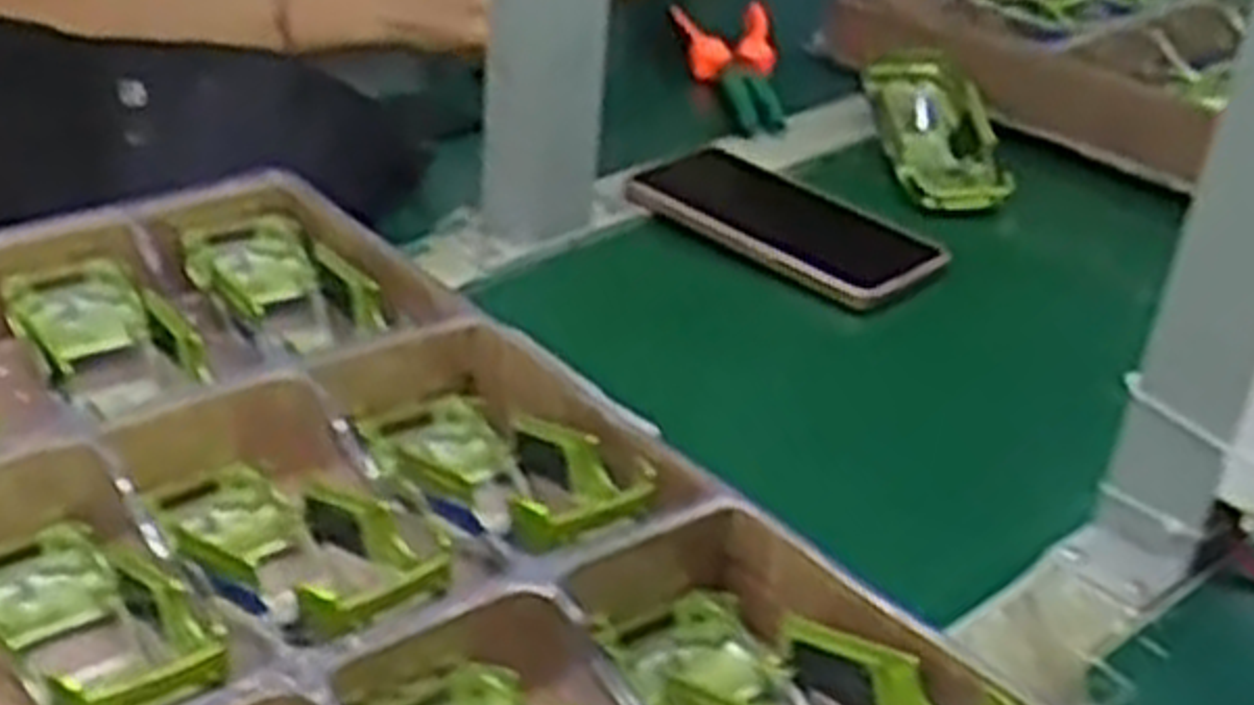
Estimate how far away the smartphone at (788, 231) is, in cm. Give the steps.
Edge pixels: (652, 168), (916, 287)
Real size across the view ≈ 14.5 cm
Size in pixels = √((916 - 652)² + (287 - 168)²) = 290 px
Focal length ≈ 1570 px
Depth = focal length · real size / size in pixels = 1570 · 14.5 / 290 = 78.5 cm
